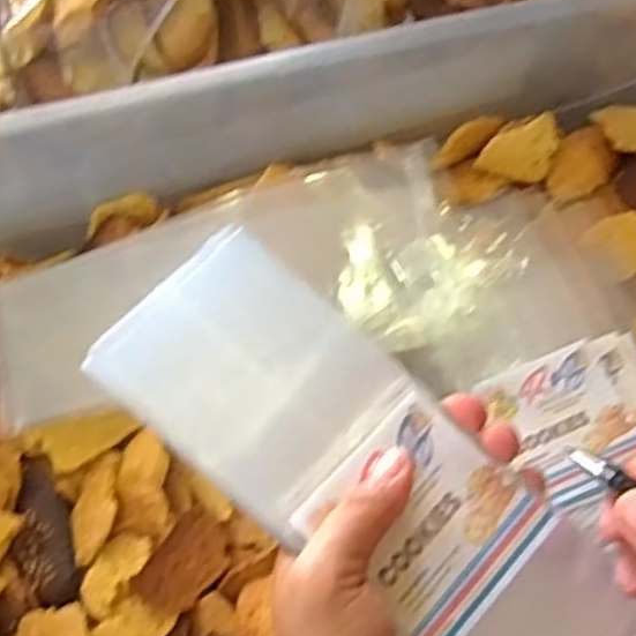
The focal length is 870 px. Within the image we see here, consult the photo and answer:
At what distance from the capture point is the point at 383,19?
558 mm

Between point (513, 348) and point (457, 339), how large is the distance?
0.030m

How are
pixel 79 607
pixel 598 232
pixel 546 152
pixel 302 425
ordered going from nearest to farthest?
pixel 302 425 → pixel 79 607 → pixel 598 232 → pixel 546 152

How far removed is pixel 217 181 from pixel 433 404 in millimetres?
259

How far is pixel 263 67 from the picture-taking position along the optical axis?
525mm

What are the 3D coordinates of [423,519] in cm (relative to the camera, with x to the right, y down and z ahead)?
(3.9, 7.6, 32.7)

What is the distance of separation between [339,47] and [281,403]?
0.868 feet

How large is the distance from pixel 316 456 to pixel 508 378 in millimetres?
175

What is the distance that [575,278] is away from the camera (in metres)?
0.485

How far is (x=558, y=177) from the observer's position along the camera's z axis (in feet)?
1.759

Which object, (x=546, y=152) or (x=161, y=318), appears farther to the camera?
(x=546, y=152)

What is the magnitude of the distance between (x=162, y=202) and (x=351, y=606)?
0.314m

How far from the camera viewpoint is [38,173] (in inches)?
20.86

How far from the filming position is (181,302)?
0.352m

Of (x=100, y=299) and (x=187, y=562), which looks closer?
(x=187, y=562)

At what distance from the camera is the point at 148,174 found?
530 mm

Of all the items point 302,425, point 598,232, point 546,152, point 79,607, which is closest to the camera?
point 302,425

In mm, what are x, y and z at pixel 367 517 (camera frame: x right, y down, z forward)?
(18, 71, 308)

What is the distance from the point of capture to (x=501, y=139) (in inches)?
21.56

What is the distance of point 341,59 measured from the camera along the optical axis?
52.2cm

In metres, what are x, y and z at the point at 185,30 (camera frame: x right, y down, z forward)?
(-0.079, -0.171, 0.523)

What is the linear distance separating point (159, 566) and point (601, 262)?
0.954 feet

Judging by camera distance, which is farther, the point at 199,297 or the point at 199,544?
the point at 199,544
